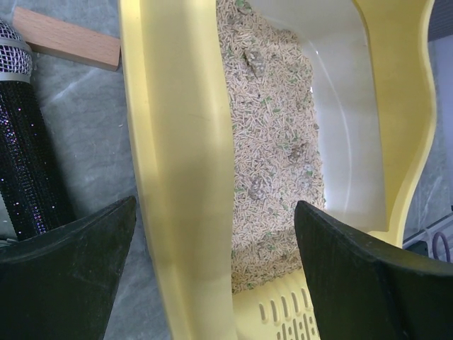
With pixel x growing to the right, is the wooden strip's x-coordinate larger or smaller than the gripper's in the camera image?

smaller

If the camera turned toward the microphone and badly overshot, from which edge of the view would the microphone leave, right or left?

right

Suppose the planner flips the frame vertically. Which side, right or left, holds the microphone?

left

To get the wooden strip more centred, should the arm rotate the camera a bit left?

yes

